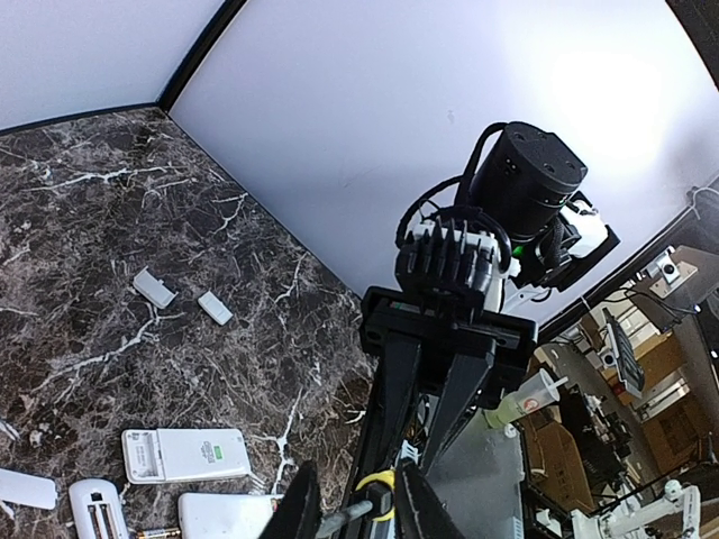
the spot at pixel column 308, row 425 camera range (inches): 19.6
closest between the spot at pixel column 91, row 91 and the spot at pixel column 474, row 45: spot at pixel column 91, row 91
the spot at pixel column 284, row 295 or the spot at pixel column 26, row 192 nearer camera: spot at pixel column 26, row 192
the spot at pixel column 302, row 458 compared to the spot at pixel column 266, row 191, nearer: spot at pixel column 302, row 458
Euclidean distance the spot at pixel column 308, row 425 to the spot at pixel column 26, row 192 (inches): 19.5
